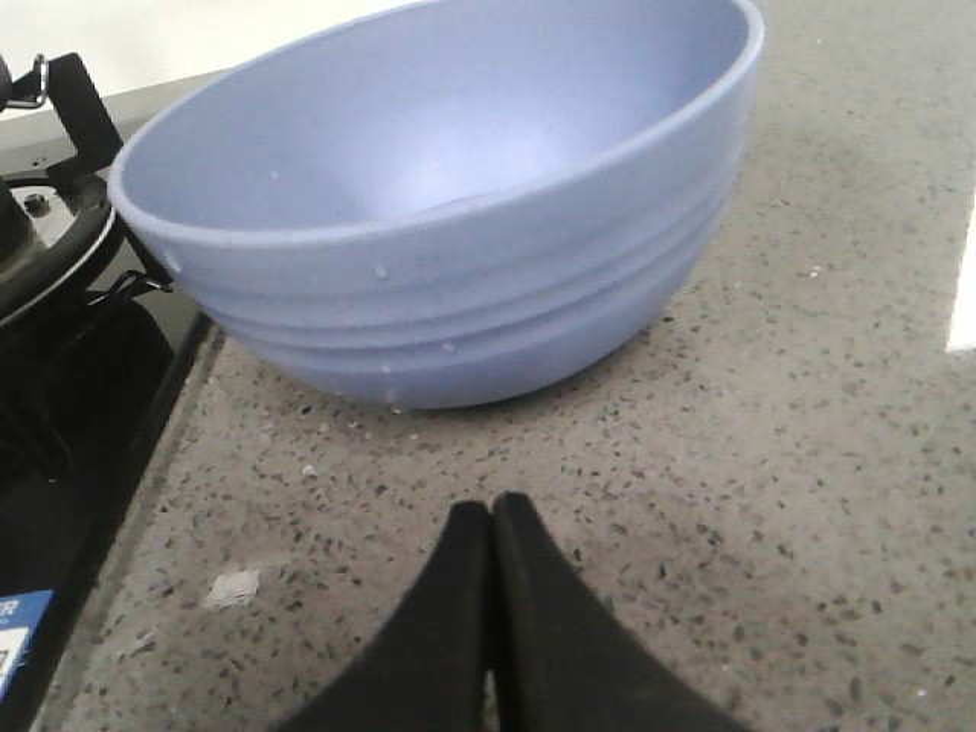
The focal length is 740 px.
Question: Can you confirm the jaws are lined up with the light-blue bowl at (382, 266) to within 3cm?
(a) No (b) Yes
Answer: a

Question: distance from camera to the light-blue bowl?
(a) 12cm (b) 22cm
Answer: a

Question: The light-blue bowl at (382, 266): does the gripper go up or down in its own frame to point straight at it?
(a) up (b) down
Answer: a

